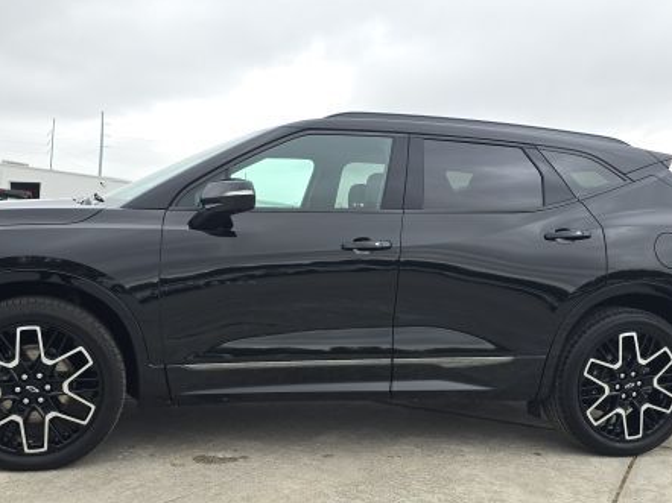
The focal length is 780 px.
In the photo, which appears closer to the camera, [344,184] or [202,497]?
[202,497]

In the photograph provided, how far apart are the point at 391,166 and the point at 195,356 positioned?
1.30m

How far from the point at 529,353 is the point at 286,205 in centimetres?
136

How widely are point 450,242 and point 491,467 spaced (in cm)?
106

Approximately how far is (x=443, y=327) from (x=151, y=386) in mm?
1360

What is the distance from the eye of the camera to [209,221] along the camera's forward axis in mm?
3424

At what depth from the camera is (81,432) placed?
3.26 m

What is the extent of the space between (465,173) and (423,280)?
2.01ft

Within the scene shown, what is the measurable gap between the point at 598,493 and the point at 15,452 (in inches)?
97.7

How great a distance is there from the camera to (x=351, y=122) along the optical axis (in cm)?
383

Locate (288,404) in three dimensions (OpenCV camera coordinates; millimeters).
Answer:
(-284, 911, 4593)

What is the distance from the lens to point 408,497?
3.16 metres

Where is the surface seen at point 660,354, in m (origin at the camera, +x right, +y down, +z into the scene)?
(1.58, 0.51, 3.92)

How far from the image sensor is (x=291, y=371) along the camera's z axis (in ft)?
11.4

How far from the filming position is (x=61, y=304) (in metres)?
3.23

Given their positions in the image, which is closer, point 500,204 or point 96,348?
point 96,348

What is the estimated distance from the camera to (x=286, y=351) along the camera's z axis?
11.3 ft

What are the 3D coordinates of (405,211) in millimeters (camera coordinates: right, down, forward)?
(321, -183, 3694)

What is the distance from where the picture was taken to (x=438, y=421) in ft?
14.5

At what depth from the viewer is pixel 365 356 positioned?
11.7ft
